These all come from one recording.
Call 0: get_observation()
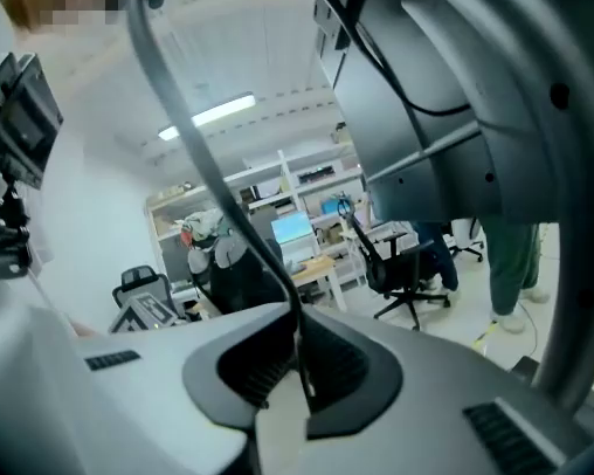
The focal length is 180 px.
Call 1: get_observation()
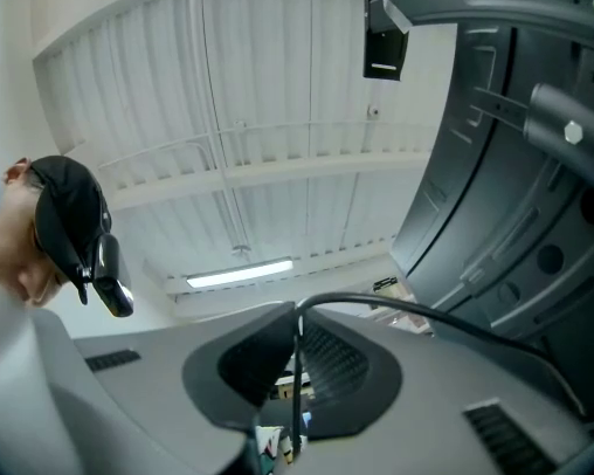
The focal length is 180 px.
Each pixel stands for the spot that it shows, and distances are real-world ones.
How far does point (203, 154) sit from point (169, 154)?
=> 0.32 meters
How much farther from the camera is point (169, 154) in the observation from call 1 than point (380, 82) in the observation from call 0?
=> 1.03 meters
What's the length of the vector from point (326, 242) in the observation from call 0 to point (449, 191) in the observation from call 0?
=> 2.21 meters
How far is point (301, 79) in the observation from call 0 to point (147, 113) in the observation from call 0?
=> 2.19 meters
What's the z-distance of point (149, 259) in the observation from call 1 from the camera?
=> 2.10 meters
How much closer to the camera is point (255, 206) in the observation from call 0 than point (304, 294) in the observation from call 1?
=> 0.78 meters
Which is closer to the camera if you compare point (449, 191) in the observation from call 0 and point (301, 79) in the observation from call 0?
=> Point (449, 191) in the observation from call 0
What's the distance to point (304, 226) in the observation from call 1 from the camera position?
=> 2.21 meters
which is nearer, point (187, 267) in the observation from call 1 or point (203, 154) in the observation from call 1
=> Point (203, 154) in the observation from call 1
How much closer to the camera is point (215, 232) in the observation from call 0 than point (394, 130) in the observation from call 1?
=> 0.81 meters
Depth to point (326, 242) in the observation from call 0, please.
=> 2.39 meters
